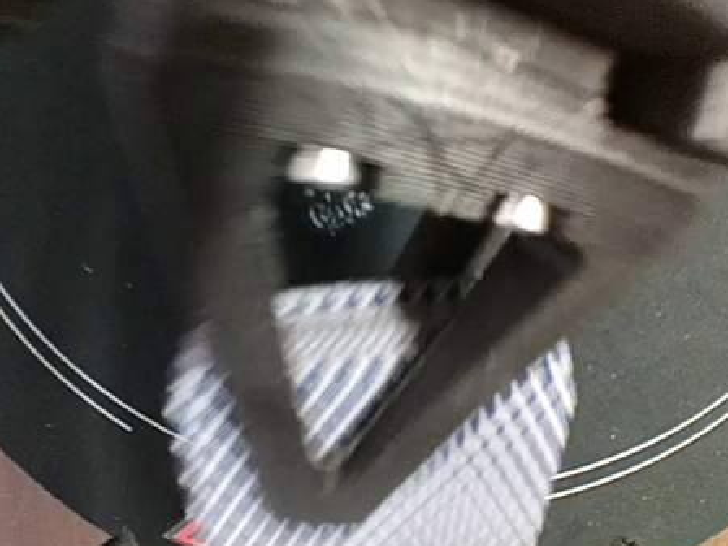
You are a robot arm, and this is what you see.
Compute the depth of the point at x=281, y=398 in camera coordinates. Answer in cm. 7.2 centimetres
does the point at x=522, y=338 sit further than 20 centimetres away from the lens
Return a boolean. False
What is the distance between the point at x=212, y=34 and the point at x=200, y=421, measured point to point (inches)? 2.3 inches
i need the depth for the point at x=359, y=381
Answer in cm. 7.9 centimetres
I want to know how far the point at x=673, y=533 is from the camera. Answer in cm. 15.6 centimetres
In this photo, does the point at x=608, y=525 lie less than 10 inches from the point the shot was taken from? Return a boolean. True
